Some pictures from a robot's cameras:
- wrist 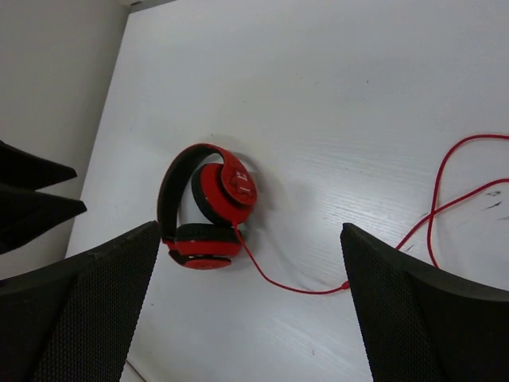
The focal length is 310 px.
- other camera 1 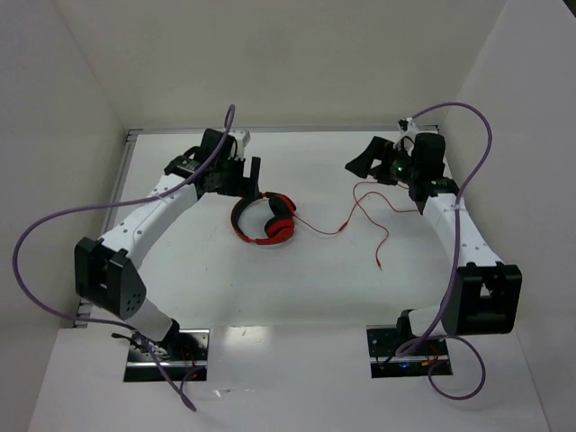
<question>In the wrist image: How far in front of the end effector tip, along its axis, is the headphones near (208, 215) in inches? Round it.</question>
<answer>I'd say 6 in.</answer>
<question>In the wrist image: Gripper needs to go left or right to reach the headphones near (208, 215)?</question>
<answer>That's left.</answer>
